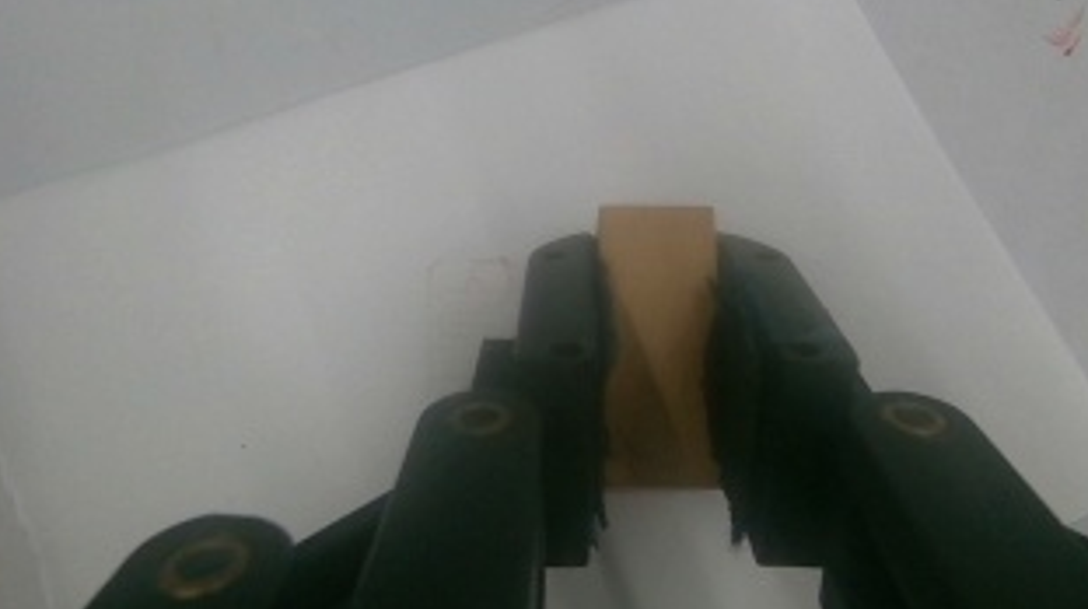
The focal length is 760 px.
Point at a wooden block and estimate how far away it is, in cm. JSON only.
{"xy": [655, 239], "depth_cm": 9.5}
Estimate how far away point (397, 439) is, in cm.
10.9
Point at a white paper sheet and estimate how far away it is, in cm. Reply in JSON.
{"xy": [229, 299], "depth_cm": 11.4}
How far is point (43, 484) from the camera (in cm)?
10.4
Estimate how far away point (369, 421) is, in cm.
11.0
